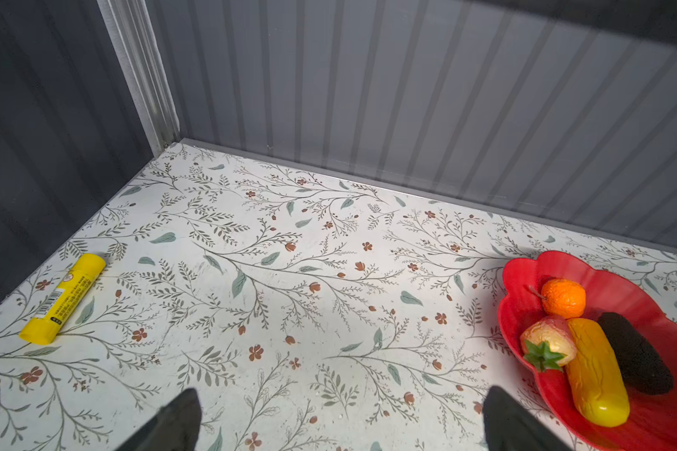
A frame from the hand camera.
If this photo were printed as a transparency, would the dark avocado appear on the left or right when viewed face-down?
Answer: left
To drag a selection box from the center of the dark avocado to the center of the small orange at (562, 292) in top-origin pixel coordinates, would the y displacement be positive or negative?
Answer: negative
